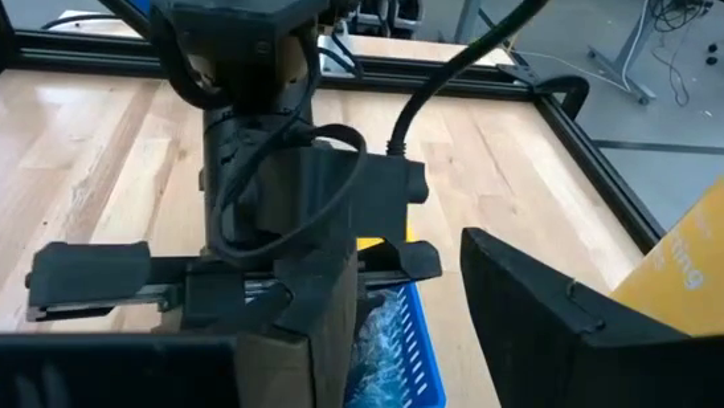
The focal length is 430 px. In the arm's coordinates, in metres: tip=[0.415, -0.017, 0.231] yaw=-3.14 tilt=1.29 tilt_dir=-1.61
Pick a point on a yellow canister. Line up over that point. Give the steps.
Yellow canister: at (706, 284)
Where the gripper would land: below the picture
Gap right in the picture ≈ 0.191 m
Gap up in the picture ≈ 0.075 m
Picture right, in the arm's axes = (cos(yaw), sin(yaw)) = (cos(-3.14), sin(-3.14)) = (-1.000, -0.002)
Picture up, in the arm's axes = (-sin(yaw), cos(yaw)) = (0.002, -1.000)
Move = gap right × picture right + gap up × picture up = 0.191 × (-1.000, -0.002) + 0.075 × (0.002, -1.000) = (-0.191, -0.075) m
New position = tip + move = (0.415, -0.017) + (-0.191, -0.075) = (0.224, -0.092) m
Length of the move = √((-0.191)² + (-0.075)²) = 0.205 m
Lined up before the move (within 0.02 m)? 0.205 ≥ 0.02, so no
